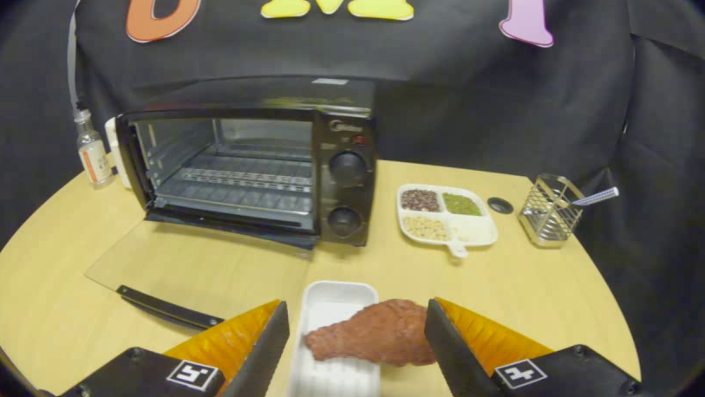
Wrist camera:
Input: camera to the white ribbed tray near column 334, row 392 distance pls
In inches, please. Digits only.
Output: 7.5
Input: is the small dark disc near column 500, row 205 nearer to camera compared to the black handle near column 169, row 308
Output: no
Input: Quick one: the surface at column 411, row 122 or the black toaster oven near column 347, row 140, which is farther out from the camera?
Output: surface at column 411, row 122
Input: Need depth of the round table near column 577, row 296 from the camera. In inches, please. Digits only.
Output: 10.9
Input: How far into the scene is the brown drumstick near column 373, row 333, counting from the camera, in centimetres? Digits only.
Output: 19.9
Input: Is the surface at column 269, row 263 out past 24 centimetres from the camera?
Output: yes
